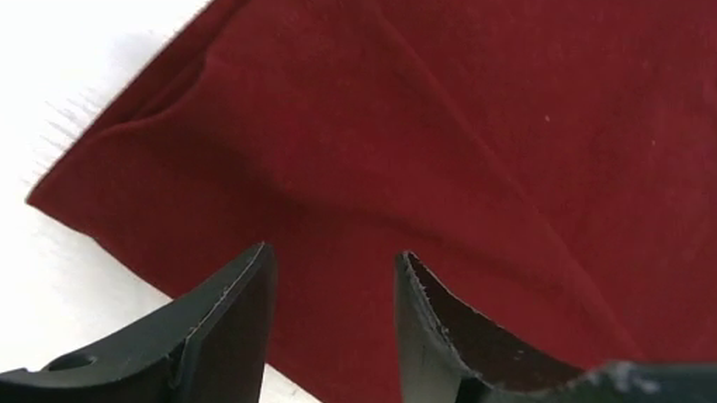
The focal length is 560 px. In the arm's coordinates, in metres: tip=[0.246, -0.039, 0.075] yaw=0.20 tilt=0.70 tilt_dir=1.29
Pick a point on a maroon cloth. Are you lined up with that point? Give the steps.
Maroon cloth: pixel (513, 69)
Where the gripper would land if lowered straight down: (285, 208)
Offset right in the image ≈ 0.094 m
Offset up in the image ≈ 0.047 m
Image right, in the arm's axes = (cos(yaw), sin(yaw)) = (cos(0.20), sin(0.20)) = (0.980, 0.199)
Image up, in the arm's axes = (-sin(yaw), cos(yaw)) = (-0.199, 0.980)
Move = offset right · image right + offset up · image up = 0.094 · (0.980, 0.199) + 0.047 · (-0.199, 0.980) = (0.083, 0.065) m
New position = tip + move = (0.246, -0.039) + (0.083, 0.065) = (0.329, 0.026) m
Length of the move = √(0.083² + 0.065²) = 0.105 m
Lined up (within 0.02 m)? 0.105 ≥ 0.02, so no
